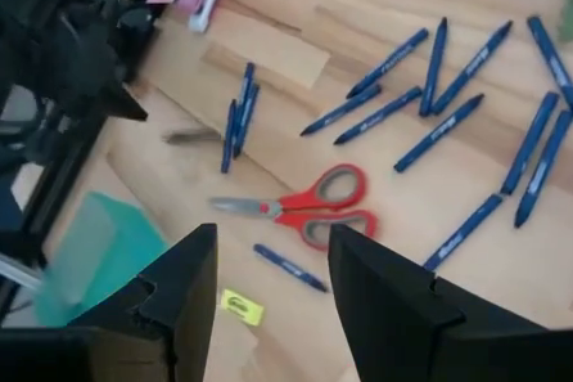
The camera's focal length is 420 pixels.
the blue crayon near <465, 109> distance along gripper axis (inches) = 8.9
the red scissors distance from fingertips (inches) = 11.3
jaw tips to the black pen near <565, 118> forward along the approach axis (inches) = 7.2
the black pen near <565, 118> left or right of hand = right
